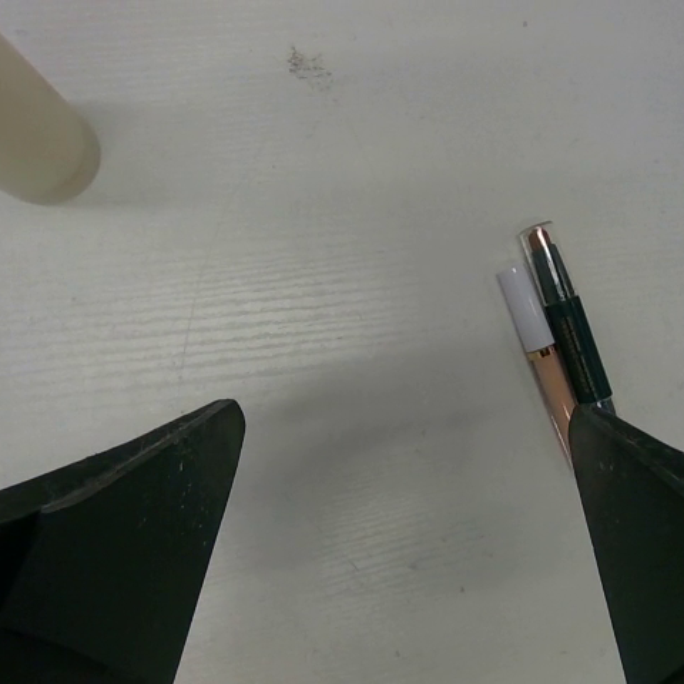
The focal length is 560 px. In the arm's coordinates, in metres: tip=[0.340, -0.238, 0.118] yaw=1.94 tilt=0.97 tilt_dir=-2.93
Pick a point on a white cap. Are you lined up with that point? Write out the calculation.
White cap: at (519, 291)
Where the gripper would land, going straight down: (362, 404)
Error right in the picture ≈ 0.069 m
Error up in the picture ≈ 0.051 m
Picture right, in the arm's axes = (cos(yaw), sin(yaw)) = (cos(1.94), sin(1.94)) = (-0.361, 0.933)
Picture up, in the arm's axes = (-sin(yaw), cos(yaw)) = (-0.933, -0.361)
Move = error right × picture right + error up × picture up = 0.069 × (-0.361, 0.933) + 0.051 × (-0.933, -0.361) = (-0.072, 0.046) m
New position = tip + move = (0.340, -0.238) + (-0.072, 0.046) = (0.268, -0.192) m
Distance to move = √((-0.072)² + 0.046²) = 0.085 m
Lined up (within 0.02 m)? 0.085 ≥ 0.02, so no
